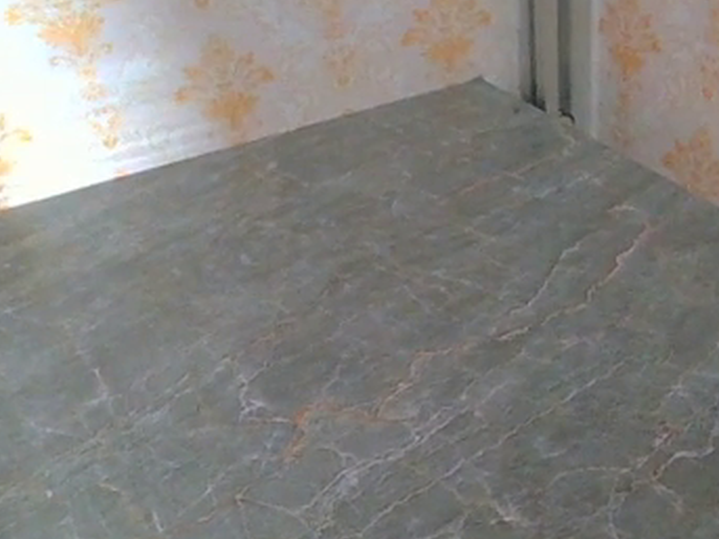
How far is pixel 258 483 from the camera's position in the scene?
25.6cm

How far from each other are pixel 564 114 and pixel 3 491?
40.7cm

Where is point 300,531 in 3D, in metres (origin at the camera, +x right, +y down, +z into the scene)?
(-0.017, 0.077, 0.236)

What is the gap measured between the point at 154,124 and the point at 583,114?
0.884 feet

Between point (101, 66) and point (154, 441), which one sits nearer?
point (154, 441)

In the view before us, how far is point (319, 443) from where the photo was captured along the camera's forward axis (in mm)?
267

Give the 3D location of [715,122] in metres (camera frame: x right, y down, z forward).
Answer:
(0.186, -0.076, 0.431)

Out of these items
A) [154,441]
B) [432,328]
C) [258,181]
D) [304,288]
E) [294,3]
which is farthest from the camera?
[294,3]

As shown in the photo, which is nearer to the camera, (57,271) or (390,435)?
(390,435)

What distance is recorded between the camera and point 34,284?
1.283 feet

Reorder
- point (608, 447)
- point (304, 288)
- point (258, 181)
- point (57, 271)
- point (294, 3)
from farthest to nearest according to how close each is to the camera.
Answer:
1. point (294, 3)
2. point (258, 181)
3. point (57, 271)
4. point (304, 288)
5. point (608, 447)

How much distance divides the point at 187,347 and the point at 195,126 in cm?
20.7

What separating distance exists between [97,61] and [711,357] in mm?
355

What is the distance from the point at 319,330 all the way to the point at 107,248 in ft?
0.478

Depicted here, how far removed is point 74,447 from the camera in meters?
0.284

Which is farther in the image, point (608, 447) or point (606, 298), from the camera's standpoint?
point (606, 298)

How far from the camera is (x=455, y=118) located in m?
0.493

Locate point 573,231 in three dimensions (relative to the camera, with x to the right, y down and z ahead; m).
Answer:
(0.094, -0.016, 0.362)

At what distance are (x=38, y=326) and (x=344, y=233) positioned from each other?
143 mm

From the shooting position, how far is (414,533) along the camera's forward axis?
22.9 cm

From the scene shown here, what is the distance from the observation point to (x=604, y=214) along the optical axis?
36.9cm

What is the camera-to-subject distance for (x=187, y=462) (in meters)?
0.269

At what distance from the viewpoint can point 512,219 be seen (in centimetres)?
37.9
